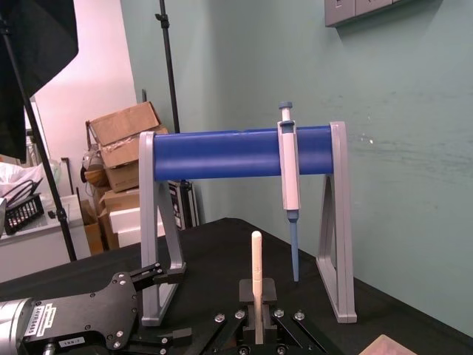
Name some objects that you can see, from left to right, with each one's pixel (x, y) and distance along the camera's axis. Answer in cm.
1. white plastic bag: [11, 175], 115.6 cm
2. black plastic basket: [18, 215], 103.2 cm
3. black softbox: [43, 33], 97.9 cm
4. cardboard box: [92, 231], 196.2 cm
5. cardboard box: [99, 192], 196.6 cm
6. cardboard box: [107, 129], 161.8 cm
7. cardboard box: [111, 238], 180.9 cm
8. cardboard box: [112, 201], 160.5 cm
9. cardboard box: [121, 178], 165.5 cm
10. cardboard box: [126, 150], 161.2 cm
11. black light stand: [162, 17], 93.8 cm
12. white and blue pipette: [287, 132], 38.6 cm

